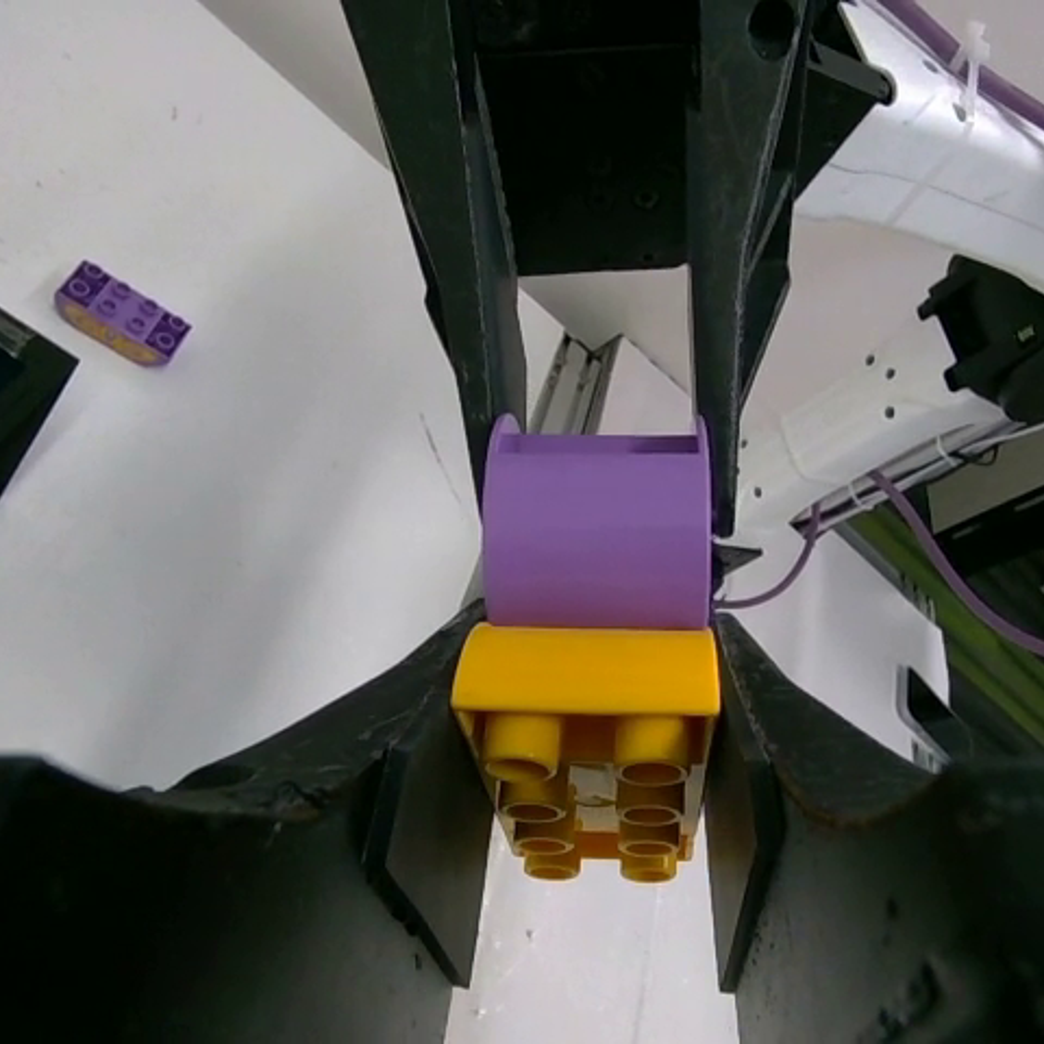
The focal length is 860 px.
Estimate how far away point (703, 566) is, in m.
0.12
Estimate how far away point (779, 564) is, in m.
0.90
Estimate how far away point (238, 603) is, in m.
0.47
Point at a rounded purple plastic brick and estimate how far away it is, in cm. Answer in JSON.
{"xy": [599, 520], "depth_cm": 11.6}
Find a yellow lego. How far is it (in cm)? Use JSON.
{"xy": [583, 723], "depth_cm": 10.8}
